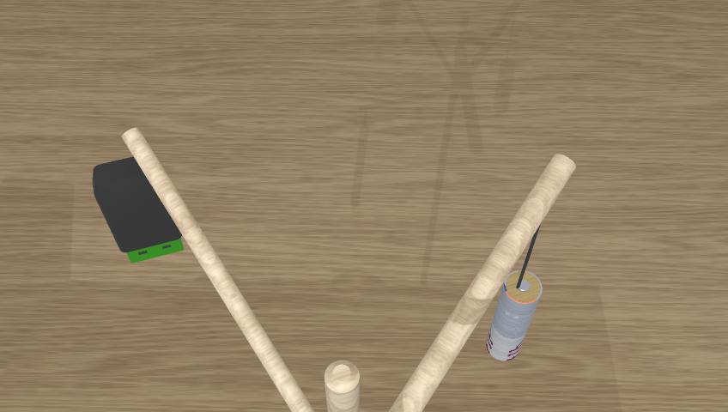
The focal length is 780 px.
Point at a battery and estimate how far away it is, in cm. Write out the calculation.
Pixel: (513, 315)
Endpoints: (496, 309), (530, 321)
Size in the image = √((530 − 496)² + (321 − 309)²) = 36 px
Actual size ≈ 1.7 cm
Depth = focal length × actual size ÷ size in the image = 780 × 1.7 ÷ 36 = 36.8 cm
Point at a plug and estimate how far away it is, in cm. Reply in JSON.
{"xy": [134, 211], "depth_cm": 27.1}
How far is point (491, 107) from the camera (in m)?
1.707
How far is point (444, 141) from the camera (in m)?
1.651
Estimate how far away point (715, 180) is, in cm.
159.3
